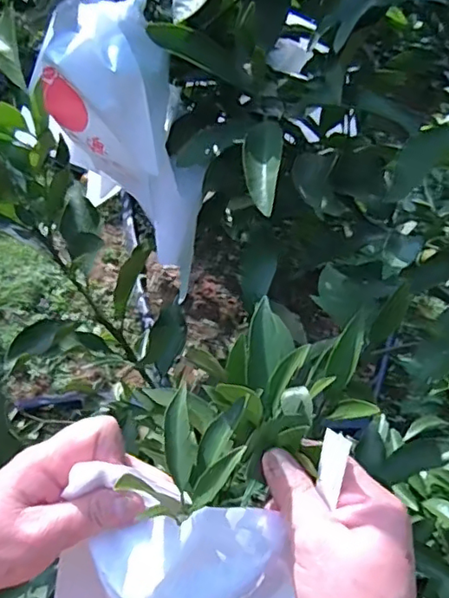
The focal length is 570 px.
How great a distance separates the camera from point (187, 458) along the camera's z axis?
26.9 cm

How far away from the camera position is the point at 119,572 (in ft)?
0.924

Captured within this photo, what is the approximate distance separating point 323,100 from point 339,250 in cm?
13.1

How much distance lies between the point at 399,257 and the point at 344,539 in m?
0.190

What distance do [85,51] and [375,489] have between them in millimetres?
304

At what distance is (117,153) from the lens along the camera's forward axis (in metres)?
0.421

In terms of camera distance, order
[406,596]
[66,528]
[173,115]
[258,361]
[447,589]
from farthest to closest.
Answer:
[447,589], [173,115], [258,361], [66,528], [406,596]

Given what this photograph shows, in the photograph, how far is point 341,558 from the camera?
25.3cm

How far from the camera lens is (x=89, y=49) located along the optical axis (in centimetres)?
35.9

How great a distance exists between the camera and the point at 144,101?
14.80 inches

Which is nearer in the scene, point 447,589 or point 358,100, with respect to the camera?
point 358,100

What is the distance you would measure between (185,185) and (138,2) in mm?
123

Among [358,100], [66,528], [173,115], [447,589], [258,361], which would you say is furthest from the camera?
[447,589]

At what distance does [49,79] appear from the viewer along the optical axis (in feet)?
1.285

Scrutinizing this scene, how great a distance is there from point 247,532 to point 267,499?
0.023 m

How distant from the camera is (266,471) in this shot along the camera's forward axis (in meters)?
0.299

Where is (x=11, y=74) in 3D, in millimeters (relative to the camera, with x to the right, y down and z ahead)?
(-164, -173, 443)

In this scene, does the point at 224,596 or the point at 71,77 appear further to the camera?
the point at 71,77

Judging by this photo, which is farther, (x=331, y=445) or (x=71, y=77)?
(x=71, y=77)

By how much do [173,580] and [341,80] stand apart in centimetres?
29.6

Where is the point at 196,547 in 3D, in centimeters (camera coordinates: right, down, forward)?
(-1.4, 12.2, 27.2)

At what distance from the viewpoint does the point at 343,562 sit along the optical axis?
0.252 metres

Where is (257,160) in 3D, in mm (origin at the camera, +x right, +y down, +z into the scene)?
(19, -81, 343)
